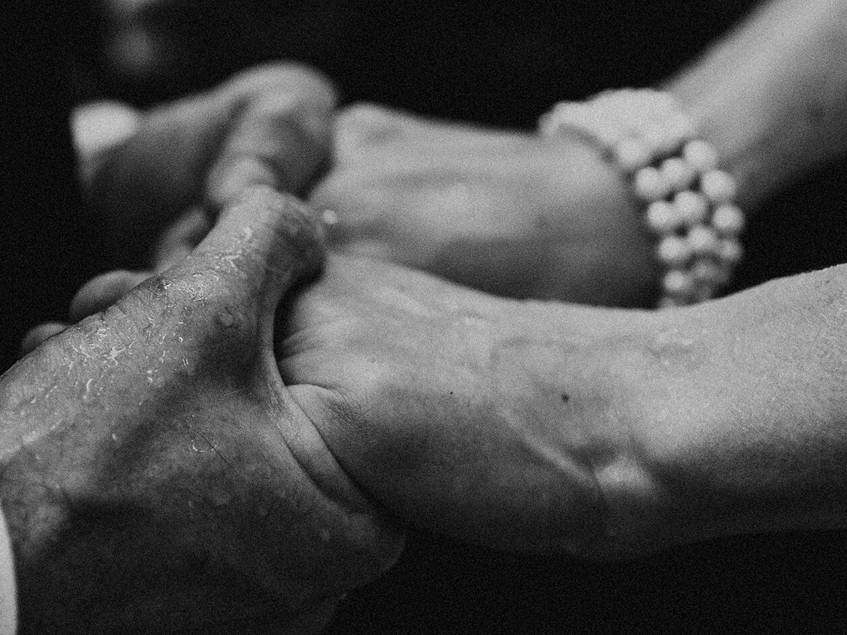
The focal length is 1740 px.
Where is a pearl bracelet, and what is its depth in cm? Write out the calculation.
Position in the image: (666, 184)
Edge pixels: (605, 93), (727, 279)
Apparent size = sqrt((727 - 605)^2 + (279 - 93)^2) = 222 px
True size: about 6.8 cm
Distance from the camera = focal length * true size / apparent size = 1740 * 6.8 / 222 = 53.3 cm
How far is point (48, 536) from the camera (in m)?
0.388
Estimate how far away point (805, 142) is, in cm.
54.9
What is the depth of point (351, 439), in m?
0.423
